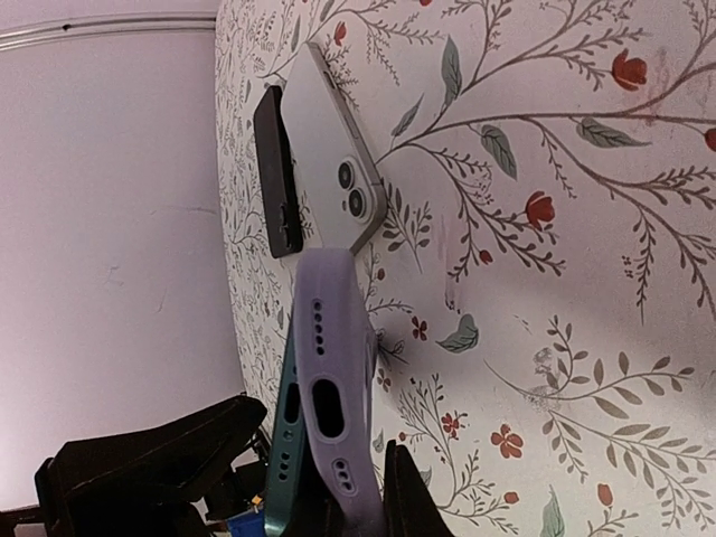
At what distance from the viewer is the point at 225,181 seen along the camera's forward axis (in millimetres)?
538

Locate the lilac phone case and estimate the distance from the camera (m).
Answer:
(330, 369), 0.075 m

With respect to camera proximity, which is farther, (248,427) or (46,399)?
(46,399)

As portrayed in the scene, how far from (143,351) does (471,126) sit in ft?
2.28

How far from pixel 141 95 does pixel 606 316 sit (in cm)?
71.8

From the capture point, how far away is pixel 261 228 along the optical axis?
1.306 ft

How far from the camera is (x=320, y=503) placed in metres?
0.07

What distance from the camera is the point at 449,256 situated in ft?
0.51

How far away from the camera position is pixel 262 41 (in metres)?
0.32

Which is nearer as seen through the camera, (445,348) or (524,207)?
(524,207)

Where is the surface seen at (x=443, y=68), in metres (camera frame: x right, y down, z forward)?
(0.034, -0.080, 0.139)

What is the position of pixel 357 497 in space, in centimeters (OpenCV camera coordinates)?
(0.0, 4.5, 6.6)

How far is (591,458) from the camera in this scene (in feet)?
0.34

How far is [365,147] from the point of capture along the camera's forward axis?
0.644 ft

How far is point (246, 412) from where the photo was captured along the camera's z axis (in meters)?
0.12

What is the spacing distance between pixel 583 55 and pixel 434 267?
0.10m

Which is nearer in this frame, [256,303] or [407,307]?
[407,307]

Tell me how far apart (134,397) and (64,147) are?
47.8 cm
